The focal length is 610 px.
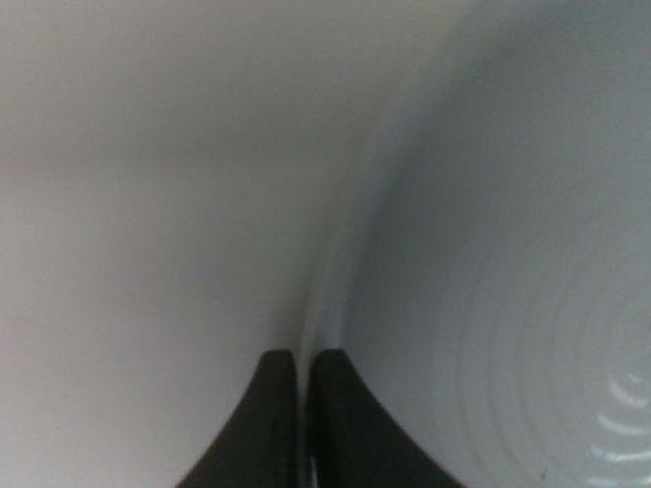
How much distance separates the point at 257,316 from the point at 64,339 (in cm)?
3.7

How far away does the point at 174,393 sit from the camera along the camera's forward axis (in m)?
0.12

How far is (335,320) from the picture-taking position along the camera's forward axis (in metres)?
0.12

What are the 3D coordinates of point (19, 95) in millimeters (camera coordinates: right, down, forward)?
(-53, -26, 105)

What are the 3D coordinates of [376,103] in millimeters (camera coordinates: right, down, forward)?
(10, -28, 122)

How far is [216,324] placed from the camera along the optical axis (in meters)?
0.12

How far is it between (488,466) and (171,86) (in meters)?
0.10

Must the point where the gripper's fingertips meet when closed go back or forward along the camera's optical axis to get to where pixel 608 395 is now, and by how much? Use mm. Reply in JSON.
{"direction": "forward", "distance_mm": 20}

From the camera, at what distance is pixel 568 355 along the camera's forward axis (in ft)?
0.45

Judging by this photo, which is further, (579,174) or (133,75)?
(579,174)

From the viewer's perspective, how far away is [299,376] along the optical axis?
0.12 meters

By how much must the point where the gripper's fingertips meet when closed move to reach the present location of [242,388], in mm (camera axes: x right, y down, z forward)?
(-15, 1, 7)

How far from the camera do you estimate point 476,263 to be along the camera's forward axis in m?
0.13

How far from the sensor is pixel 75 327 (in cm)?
11.5

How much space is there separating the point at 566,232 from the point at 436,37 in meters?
0.05

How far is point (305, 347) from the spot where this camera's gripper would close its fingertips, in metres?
0.01

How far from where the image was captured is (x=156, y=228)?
0.379 feet

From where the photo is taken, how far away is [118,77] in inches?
4.29

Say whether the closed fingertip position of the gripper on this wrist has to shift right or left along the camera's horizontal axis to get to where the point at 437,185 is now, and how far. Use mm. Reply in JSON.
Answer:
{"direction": "right", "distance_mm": 24}

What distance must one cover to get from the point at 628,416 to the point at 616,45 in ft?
0.26

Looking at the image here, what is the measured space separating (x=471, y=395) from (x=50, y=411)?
0.09m

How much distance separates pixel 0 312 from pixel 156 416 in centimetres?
3.6

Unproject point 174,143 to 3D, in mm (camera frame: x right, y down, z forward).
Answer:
(-28, -19, 113)
